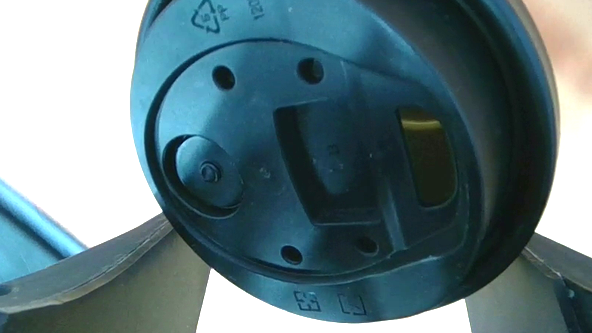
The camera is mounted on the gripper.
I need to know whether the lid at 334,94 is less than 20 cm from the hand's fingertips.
yes
